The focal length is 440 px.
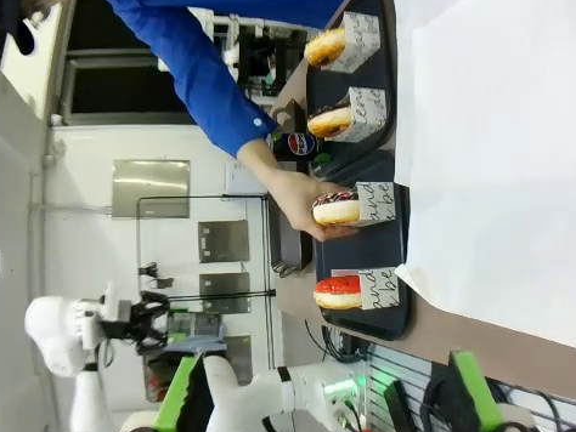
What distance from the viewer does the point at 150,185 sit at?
13.586 feet

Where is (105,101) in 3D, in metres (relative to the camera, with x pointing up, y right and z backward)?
(1.135, -1.801, -3.980)

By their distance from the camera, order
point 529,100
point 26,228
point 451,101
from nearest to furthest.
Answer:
point 529,100 → point 451,101 → point 26,228

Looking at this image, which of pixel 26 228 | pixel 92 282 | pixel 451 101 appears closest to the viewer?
pixel 451 101

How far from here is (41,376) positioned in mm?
3273

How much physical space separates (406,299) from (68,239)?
13.034ft

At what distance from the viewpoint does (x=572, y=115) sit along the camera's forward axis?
27.5cm

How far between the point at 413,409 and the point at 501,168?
614mm

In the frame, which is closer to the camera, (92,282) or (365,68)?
(365,68)

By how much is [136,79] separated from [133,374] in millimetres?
2817

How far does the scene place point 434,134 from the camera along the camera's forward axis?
1.427 feet

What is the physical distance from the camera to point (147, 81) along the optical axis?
13.515ft

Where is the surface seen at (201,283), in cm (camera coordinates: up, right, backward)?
(-65.1, -85.3, -420.6)

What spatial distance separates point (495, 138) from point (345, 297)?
0.30m

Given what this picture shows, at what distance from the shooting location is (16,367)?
9.451ft

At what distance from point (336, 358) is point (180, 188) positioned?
344.4 centimetres

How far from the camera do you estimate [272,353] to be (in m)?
4.36

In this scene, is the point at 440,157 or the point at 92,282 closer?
the point at 440,157

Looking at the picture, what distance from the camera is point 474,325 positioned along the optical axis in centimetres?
41.6

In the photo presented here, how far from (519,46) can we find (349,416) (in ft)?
2.95

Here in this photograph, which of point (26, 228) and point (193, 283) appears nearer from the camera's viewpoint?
point (26, 228)

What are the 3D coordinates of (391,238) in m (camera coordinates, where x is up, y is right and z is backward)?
(-0.030, 0.141, -0.585)

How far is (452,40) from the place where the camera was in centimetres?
40.9
